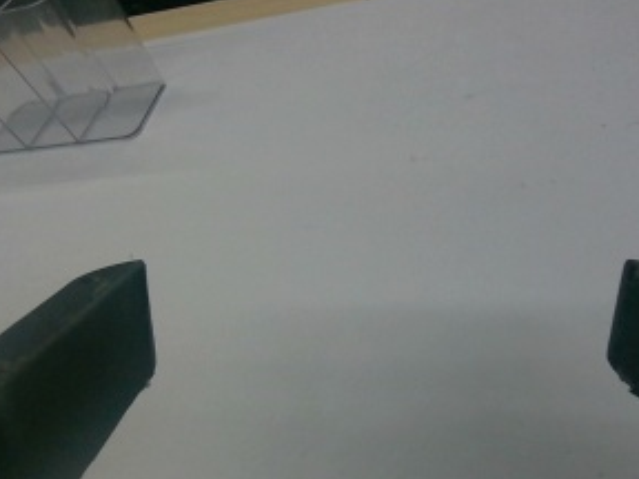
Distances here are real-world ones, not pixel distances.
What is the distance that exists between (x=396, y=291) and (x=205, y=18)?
349 mm

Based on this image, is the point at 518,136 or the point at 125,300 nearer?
the point at 125,300

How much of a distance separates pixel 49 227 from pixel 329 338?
18.3 cm

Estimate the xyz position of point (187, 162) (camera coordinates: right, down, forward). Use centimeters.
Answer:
(-7.4, -4.3, 27.5)

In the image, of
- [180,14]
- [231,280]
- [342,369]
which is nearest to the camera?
[342,369]

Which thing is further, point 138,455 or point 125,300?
point 138,455

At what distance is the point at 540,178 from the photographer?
0.203 metres

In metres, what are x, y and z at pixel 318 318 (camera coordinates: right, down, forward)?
(0.000, 0.031, 0.190)

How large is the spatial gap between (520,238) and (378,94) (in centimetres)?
12.2

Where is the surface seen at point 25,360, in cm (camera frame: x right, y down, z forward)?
(-3.7, 1.5, 6.2)

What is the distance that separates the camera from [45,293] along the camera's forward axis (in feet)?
0.782

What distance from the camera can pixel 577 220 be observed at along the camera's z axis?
18.6 cm

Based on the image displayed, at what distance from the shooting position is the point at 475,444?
5.80 inches

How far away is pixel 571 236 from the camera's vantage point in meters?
0.183

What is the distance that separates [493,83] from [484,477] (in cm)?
19.1

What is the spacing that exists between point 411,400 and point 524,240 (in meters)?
0.078

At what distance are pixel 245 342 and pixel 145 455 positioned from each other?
0.053 meters

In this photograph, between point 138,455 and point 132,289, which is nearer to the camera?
point 132,289

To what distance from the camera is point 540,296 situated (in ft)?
0.563

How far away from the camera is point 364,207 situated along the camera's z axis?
0.219m

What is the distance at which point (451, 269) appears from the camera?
0.188 m

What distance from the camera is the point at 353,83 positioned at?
280mm

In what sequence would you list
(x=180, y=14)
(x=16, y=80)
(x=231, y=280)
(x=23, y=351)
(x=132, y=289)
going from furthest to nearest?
(x=180, y=14)
(x=16, y=80)
(x=231, y=280)
(x=132, y=289)
(x=23, y=351)
